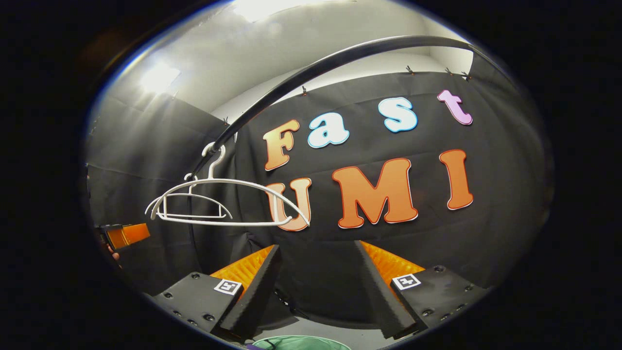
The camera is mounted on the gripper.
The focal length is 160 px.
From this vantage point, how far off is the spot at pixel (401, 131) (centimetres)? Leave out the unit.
68.3
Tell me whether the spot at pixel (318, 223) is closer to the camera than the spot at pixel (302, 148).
Yes
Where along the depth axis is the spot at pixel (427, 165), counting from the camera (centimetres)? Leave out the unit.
59.2
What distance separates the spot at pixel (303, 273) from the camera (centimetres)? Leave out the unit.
73.3
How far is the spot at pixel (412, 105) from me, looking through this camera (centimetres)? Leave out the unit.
67.4
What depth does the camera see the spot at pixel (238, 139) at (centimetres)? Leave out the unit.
114.7
